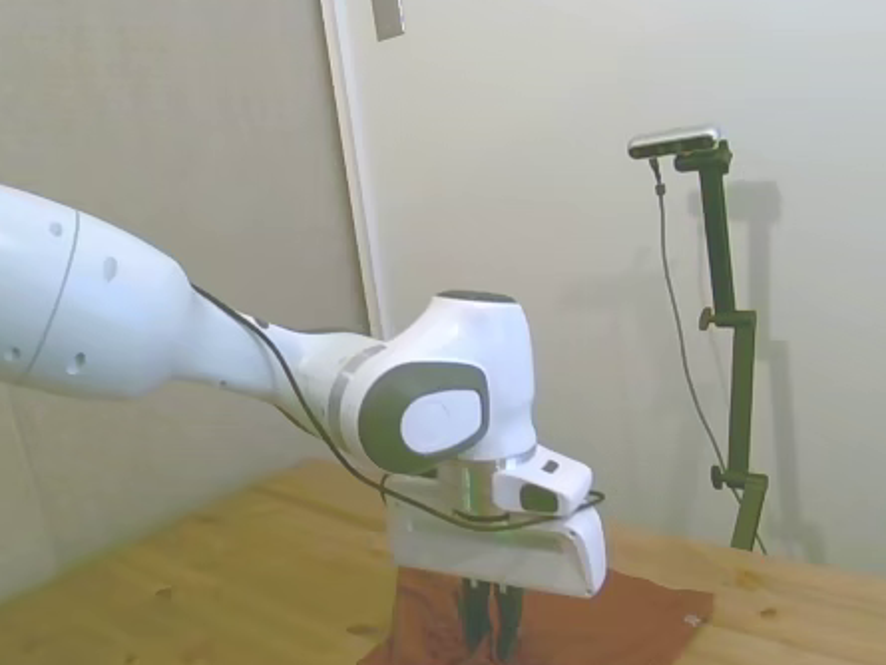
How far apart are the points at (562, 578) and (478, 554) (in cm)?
7.5
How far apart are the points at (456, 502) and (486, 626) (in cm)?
13.6
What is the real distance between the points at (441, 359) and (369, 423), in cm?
7.3
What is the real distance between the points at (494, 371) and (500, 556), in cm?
17.0
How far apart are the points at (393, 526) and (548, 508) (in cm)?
16.1
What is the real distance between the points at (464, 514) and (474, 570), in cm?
6.0
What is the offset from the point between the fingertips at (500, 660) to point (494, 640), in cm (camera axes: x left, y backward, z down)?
0.6, 0.8, -2.1
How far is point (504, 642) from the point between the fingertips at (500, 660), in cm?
3.2
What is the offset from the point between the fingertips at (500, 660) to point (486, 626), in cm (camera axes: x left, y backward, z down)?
1.4, 1.7, -3.7
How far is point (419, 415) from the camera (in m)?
0.570
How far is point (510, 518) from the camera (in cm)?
66.3
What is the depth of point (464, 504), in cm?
65.0
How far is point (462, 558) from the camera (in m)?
0.695
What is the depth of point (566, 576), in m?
0.653
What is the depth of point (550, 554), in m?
0.655
